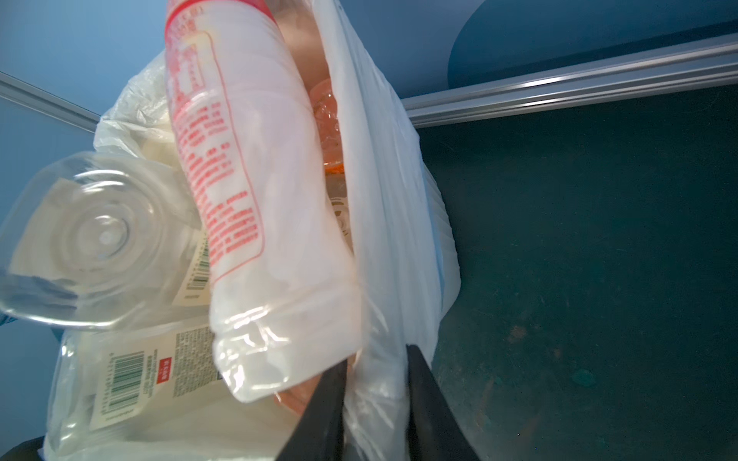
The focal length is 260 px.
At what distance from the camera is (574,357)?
28.7cm

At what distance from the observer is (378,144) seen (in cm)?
10.3

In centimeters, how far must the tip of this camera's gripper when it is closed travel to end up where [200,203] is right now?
8.2

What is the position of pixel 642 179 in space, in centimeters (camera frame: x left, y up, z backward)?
(-31.3, 3.7, -29.6)

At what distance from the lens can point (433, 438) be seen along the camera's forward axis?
0.057 meters

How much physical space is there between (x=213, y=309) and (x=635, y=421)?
0.394 meters

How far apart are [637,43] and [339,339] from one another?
408mm

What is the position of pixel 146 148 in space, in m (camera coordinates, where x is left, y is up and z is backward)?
(0.166, 0.046, -0.190)

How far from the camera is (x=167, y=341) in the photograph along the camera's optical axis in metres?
0.168

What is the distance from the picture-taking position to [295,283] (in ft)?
0.277

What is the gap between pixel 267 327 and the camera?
0.081 m

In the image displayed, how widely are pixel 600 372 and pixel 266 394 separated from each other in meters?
0.356

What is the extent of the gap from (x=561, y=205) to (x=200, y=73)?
383 millimetres

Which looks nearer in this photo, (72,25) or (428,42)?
(428,42)

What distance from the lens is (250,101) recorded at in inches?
3.89

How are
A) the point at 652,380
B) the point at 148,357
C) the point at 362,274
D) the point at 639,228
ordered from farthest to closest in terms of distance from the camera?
the point at 639,228, the point at 652,380, the point at 148,357, the point at 362,274

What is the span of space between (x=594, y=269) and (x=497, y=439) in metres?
0.216

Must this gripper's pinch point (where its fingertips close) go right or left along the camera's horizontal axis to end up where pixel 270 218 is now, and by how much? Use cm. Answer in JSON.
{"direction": "left", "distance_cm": 3.3}

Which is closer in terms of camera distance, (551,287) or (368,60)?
(368,60)

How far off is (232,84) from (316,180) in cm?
4.8

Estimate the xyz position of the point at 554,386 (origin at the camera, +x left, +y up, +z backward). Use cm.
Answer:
(-20.5, -18.0, -28.8)

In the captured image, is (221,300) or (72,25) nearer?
(221,300)

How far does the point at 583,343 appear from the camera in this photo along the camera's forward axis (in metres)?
0.286

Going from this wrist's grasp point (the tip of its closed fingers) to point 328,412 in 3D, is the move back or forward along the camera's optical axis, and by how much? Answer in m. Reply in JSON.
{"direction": "back", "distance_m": 0.031}

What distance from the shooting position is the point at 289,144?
9.8 centimetres

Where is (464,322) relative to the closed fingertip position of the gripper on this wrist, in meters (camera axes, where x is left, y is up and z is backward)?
(-0.126, -0.084, -0.247)

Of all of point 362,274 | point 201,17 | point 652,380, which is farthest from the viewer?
point 652,380
